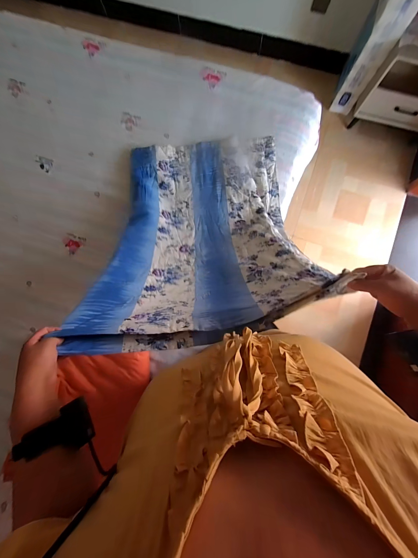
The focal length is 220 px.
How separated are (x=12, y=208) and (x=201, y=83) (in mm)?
1031

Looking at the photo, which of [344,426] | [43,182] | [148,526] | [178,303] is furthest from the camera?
[43,182]

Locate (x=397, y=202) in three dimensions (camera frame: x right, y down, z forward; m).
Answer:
(1.240, -0.504, 1.421)

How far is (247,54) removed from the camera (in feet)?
5.441

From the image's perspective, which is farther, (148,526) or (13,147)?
(13,147)

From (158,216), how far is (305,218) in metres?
1.027

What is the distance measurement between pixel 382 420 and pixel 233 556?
5.97 inches

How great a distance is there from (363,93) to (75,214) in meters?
1.868

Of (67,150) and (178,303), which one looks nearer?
(178,303)

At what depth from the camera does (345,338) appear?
1348mm

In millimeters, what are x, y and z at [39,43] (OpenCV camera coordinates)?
(-827, -1146, 1051)

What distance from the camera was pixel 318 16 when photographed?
136.8 centimetres

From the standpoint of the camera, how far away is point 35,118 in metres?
1.044

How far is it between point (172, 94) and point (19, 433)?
1.321 meters

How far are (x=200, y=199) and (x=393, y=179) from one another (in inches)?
56.21

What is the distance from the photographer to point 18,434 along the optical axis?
332 millimetres

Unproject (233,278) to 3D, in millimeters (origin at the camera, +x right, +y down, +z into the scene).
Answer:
(75, -2, 670)

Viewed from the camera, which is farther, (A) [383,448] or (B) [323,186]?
(B) [323,186]

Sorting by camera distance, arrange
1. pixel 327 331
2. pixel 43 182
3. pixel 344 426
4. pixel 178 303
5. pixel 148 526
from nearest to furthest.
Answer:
pixel 148 526 < pixel 344 426 < pixel 178 303 < pixel 43 182 < pixel 327 331

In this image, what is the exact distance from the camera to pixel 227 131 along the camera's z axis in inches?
38.81

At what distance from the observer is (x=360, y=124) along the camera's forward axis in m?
1.559

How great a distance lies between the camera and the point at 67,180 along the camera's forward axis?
999 millimetres

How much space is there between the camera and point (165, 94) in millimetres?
1029
